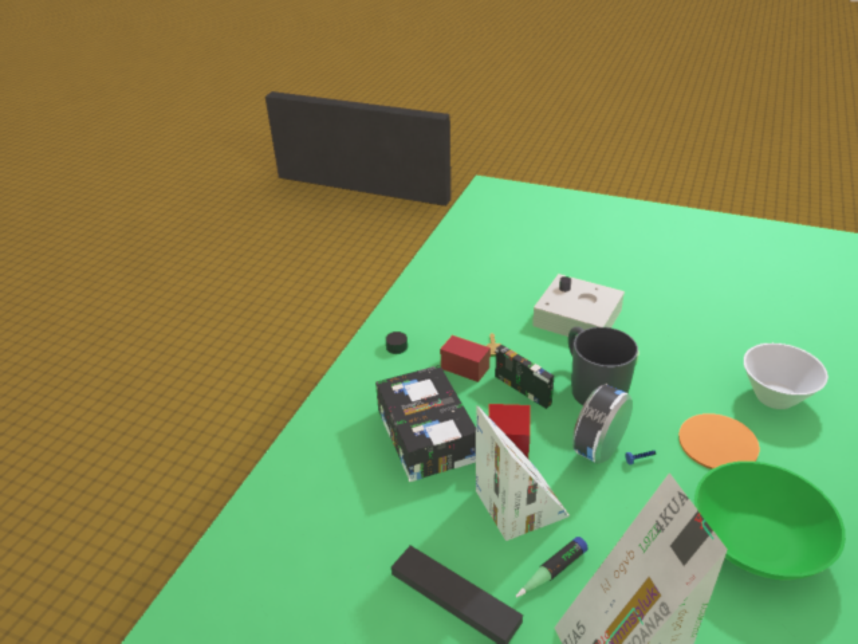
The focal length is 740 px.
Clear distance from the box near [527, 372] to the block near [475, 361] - 1.4 cm
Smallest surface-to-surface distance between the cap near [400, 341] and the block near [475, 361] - 5.9 cm
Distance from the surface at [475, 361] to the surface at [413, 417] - 13.7 cm
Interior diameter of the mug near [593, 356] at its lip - 7.2 cm
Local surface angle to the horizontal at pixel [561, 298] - 1°
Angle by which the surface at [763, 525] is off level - 0°
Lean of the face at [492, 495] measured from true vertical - 0°
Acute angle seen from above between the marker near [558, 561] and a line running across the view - 39°
